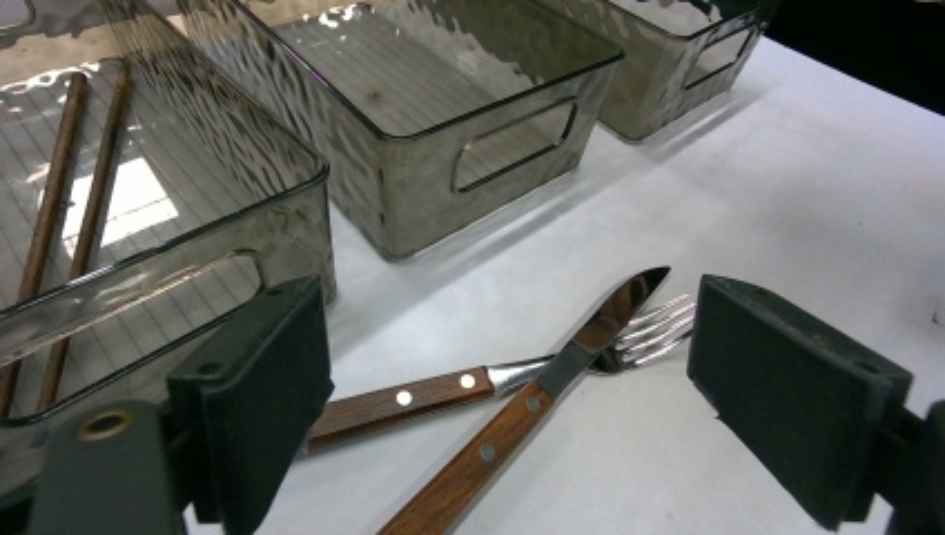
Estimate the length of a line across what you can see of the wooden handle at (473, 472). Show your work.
True span: about 1.4 cm
Edge pixels: (456, 455), (484, 483)
Apparent span = sqrt((484 - 456)^2 + (483 - 455)^2) = 40 px
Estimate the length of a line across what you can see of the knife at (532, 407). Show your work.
True span: about 1.4 cm
Edge pixels: (517, 393), (543, 417)
Apparent span = sqrt((543 - 517)^2 + (417 - 393)^2) = 35 px
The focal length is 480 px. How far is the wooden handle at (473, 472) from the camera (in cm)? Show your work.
Depth = focal length * true span / apparent span = 480 * 1.4 / 40 = 16.8 cm
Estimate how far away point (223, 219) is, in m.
0.149
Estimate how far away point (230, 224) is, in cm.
14.9
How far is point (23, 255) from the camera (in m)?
0.217
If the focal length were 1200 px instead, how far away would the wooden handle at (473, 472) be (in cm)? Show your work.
Depth = focal length * true span / apparent span = 1200 * 1.4 / 40 = 42.0 cm
